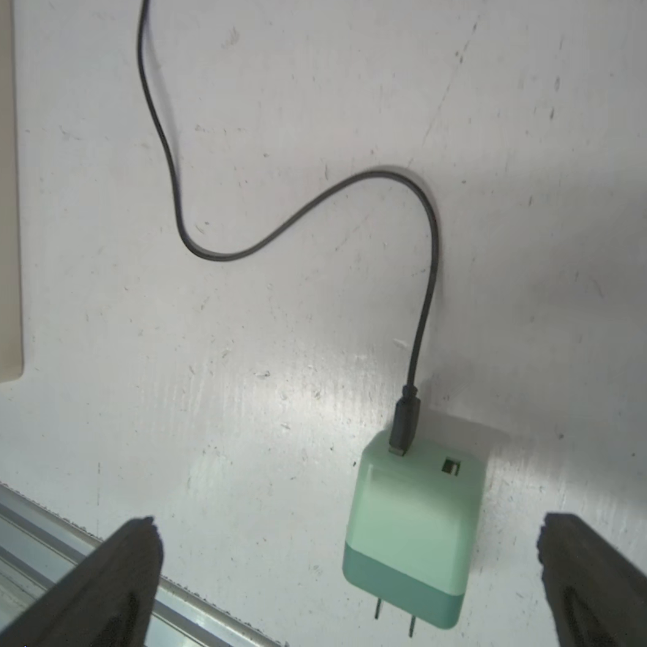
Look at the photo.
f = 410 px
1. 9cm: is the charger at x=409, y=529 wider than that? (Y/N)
N
